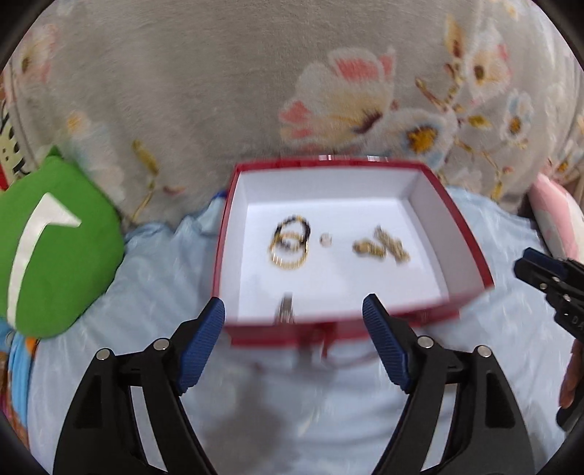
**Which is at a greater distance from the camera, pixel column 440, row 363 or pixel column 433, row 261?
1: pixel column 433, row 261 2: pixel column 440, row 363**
1

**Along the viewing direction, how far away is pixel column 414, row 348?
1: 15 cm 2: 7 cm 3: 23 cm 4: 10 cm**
2

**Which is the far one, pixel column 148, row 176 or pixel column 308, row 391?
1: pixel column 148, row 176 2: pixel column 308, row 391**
1

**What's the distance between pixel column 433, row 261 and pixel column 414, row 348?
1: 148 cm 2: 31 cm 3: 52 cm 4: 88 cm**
2

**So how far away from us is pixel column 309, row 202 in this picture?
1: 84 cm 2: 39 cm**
2

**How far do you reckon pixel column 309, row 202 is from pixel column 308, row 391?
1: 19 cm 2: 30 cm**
2

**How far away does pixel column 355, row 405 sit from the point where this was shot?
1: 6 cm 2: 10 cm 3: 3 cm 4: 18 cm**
4

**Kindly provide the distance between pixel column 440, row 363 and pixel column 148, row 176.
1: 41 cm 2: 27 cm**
1

